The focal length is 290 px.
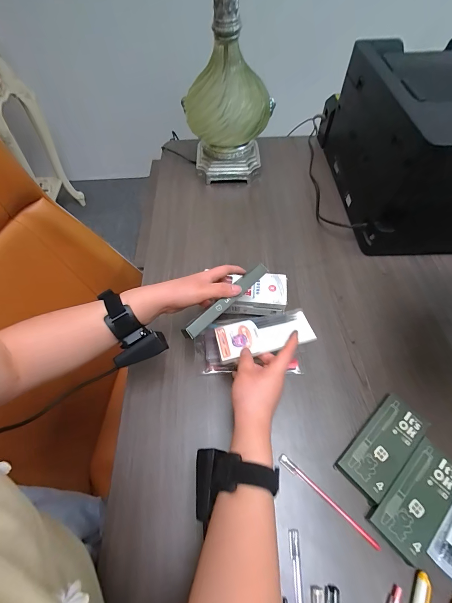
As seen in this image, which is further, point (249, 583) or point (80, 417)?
point (80, 417)

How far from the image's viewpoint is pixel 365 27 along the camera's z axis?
95.1cm

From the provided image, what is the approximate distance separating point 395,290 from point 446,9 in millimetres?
1155

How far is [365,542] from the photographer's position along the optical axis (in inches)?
14.52

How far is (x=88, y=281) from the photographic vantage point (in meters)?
0.656

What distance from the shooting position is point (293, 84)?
3.519 feet

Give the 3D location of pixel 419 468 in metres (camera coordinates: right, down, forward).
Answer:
(0.272, 0.233, 0.401)

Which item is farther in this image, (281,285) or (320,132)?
(320,132)

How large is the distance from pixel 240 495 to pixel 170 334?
30.2 centimetres

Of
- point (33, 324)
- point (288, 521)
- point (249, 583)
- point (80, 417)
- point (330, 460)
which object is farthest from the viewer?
point (80, 417)

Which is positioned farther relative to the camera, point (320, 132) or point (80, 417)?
point (320, 132)

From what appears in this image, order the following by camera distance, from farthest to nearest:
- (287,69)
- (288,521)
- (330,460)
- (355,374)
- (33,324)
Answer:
(287,69) → (355,374) → (330,460) → (288,521) → (33,324)

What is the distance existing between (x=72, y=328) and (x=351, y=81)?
781 mm

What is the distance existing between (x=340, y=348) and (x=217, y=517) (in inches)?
13.67

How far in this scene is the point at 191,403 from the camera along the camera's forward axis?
1.551 ft

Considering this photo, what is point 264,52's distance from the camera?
87.9 cm

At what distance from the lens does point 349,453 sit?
41.2cm

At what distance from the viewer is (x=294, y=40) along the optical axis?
34.80 inches

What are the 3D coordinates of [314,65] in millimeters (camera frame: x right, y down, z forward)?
(317, -842, 1024)

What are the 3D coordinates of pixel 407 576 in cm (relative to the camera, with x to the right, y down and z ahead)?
(22.3, 33.7, 35.0)

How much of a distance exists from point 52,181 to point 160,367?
1.683m

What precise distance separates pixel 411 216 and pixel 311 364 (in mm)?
337

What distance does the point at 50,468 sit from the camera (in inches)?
23.22
